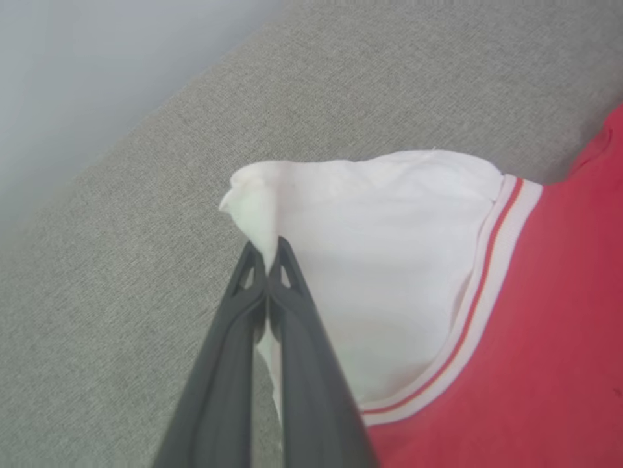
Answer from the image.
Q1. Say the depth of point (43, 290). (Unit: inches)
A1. 7.2 in

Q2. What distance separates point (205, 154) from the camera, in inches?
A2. 8.1 in

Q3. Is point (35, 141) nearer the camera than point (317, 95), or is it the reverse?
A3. point (317, 95)

